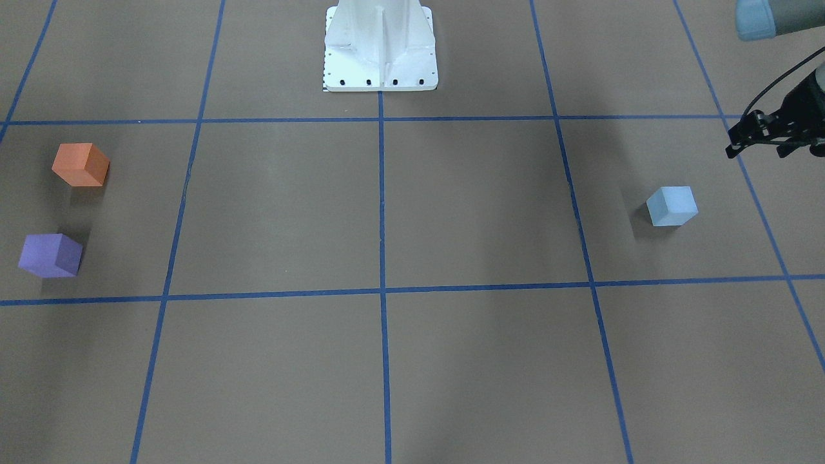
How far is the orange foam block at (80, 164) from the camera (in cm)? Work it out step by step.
Edge pixels: (80, 143), (80, 186)
Actual span: about 8.5 cm
Apparent span = 186 - 143 = 43 px
Focal length: about 440 px
Distance = focal length * actual span / apparent span = 440 * 8.5 / 43 = 87.0 cm
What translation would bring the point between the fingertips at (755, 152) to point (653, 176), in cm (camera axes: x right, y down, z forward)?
-7.2, 1.7, 19.4
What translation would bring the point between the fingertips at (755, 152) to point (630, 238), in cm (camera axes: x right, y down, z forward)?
-15.3, 15.1, 12.9
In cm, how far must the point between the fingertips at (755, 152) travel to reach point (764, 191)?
26.5
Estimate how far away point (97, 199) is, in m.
0.882
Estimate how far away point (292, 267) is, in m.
0.844
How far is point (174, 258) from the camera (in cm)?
84.3
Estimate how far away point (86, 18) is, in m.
1.074
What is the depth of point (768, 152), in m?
1.013
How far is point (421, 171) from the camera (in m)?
0.948
